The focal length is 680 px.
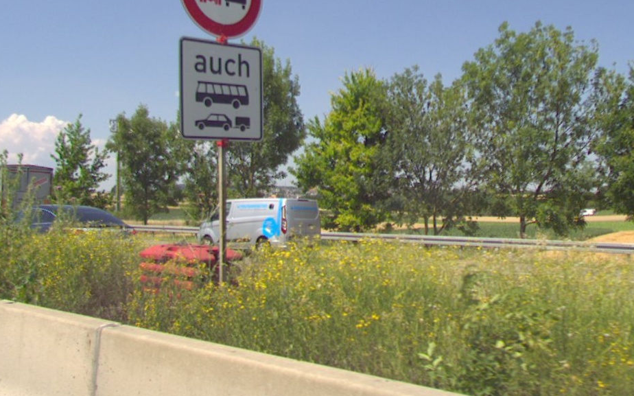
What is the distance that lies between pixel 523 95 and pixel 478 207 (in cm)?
663

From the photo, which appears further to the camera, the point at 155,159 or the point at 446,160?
the point at 155,159

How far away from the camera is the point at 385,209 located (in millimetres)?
30407

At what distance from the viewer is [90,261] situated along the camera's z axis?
242 inches

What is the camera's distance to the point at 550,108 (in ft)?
81.5

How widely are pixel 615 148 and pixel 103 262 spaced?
21853 millimetres

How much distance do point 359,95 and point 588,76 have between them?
1063 centimetres

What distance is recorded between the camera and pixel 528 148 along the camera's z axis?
2500 centimetres

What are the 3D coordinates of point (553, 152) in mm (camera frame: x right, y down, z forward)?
(8987, -1670, 25647)

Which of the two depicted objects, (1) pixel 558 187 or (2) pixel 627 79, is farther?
(1) pixel 558 187

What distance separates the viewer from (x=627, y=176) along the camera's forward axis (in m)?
24.5

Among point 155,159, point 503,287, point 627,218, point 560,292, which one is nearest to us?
point 560,292

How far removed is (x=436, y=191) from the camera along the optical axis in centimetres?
3060

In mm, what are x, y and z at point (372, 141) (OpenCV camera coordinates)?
(2718, -2613, 32692)

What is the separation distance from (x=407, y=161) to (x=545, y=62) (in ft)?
23.4

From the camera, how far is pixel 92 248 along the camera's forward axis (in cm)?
629

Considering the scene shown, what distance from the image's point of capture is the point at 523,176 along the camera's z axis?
25126 millimetres

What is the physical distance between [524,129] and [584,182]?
10.5 ft

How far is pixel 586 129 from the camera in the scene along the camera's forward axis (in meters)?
24.1

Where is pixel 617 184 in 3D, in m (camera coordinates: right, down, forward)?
(10.23, -0.45, 22.89)

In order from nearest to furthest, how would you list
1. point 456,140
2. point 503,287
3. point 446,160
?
point 503,287, point 446,160, point 456,140

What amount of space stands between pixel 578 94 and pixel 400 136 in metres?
7.89

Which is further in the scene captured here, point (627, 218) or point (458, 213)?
point (458, 213)
